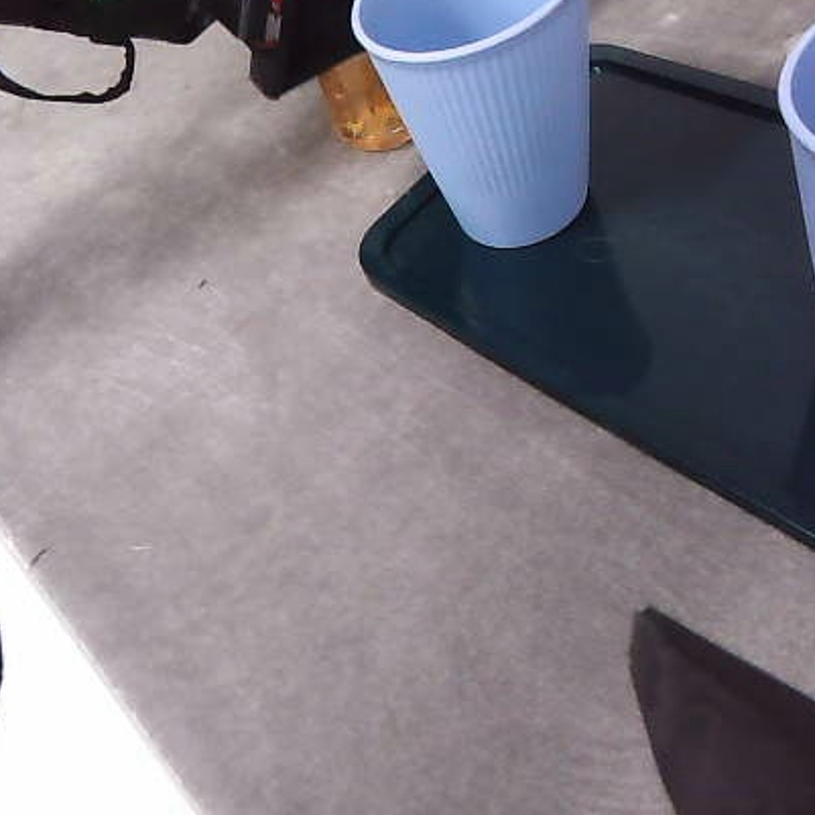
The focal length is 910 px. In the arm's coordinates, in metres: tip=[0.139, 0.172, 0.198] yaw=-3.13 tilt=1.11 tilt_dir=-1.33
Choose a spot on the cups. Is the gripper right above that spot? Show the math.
Cups: pixel (486, 90)
Spot straight below the gripper: below the picture
Error right in the picture ~ 0.029 m
Error up in the picture ~ 0.231 m
Picture right, in the arm's axes = (cos(yaw), sin(yaw)) = (cos(-3.13), sin(-3.13)) = (-1.000, -0.012)
Picture up, in the arm's axes = (-sin(yaw), cos(yaw)) = (0.012, -1.000)
Move = error right * picture right + error up * picture up = 0.029 * (-1.000, -0.012) + 0.231 * (0.012, -1.000) = (-0.026, -0.231) m
New position = tip + move = (0.139, 0.172) + (-0.026, -0.231) = (0.113, -0.059) m
Distance to move = sqrt((-0.026)**2 + (-0.231)**2) = 0.232 m
Lined up (within 0.02 m)? 0.232 >= 0.02, so no
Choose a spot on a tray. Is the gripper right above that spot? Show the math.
Tray: pixel (665, 364)
Spot straight below the gripper: below the picture
Error right in the picture ~ 0.062 m
Error up in the picture ~ 0.171 m
Picture right, in the arm's axes = (cos(yaw), sin(yaw)) = (cos(-3.13), sin(-3.13)) = (-1.000, -0.012)
Picture up, in the arm's axes = (-sin(yaw), cos(yaw)) = (0.012, -1.000)
Move = error right * picture right + error up * picture up = 0.062 * (-1.000, -0.012) + 0.171 * (0.012, -1.000) = (-0.060, -0.172) m
New position = tip + move = (0.139, 0.172) + (-0.060, -0.172) = (0.079, 0.000) m
Distance to move = sqrt((-0.060)**2 + (-0.172)**2) = 0.182 m
Lined up (within 0.02 m)? 0.182 >= 0.02, so no
